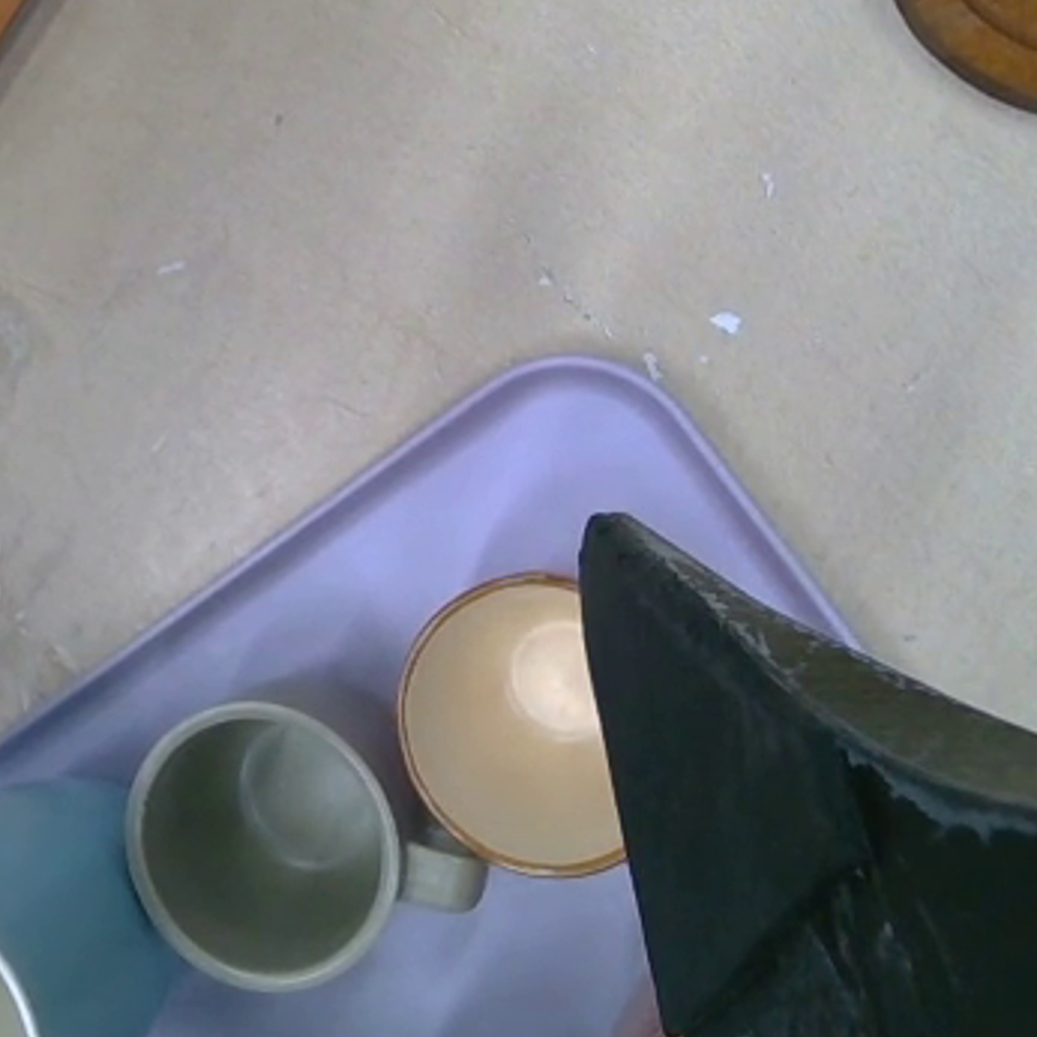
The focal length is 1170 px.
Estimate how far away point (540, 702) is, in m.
0.295
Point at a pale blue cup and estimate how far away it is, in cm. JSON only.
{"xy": [49, 924], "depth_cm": 24.8}
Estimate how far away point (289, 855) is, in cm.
31.2
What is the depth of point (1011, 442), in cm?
28.1
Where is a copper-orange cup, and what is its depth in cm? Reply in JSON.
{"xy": [514, 720], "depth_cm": 28.7}
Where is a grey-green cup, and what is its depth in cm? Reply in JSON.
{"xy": [265, 843], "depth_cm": 31.4}
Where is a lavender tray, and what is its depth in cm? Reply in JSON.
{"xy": [573, 490], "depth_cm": 30.6}
